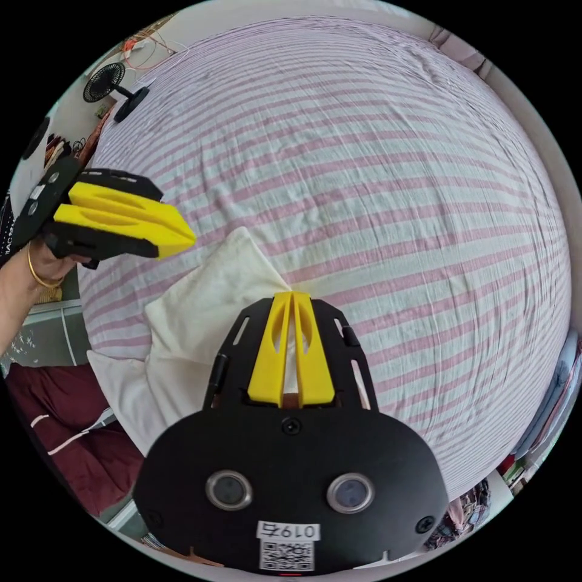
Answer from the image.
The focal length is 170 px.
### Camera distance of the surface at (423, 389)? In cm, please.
14.0 centimetres

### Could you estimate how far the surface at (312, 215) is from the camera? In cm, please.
15.1 centimetres

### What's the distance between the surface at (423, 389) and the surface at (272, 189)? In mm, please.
273 millimetres

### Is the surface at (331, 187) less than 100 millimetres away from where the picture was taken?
no

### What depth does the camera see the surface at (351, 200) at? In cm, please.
14.4 centimetres

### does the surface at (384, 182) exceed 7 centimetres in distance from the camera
yes

